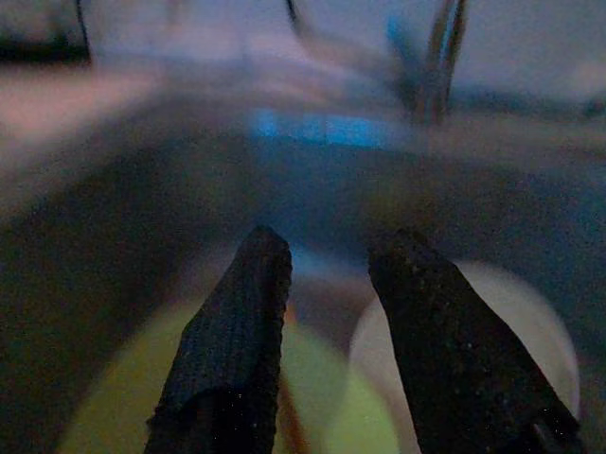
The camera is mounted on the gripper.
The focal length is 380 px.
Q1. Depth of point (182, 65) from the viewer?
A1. I'd say 41.7 cm.

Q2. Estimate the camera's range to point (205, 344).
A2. I'd estimate 6.2 cm.

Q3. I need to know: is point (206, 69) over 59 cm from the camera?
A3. no

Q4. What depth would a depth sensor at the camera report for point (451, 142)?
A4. I'd say 32.3 cm.

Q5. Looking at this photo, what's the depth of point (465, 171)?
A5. Point (465, 171) sits about 33.0 cm away.

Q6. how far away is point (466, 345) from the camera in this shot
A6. Estimated at 6.2 cm.

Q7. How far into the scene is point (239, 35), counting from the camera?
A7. I'd estimate 40.3 cm.

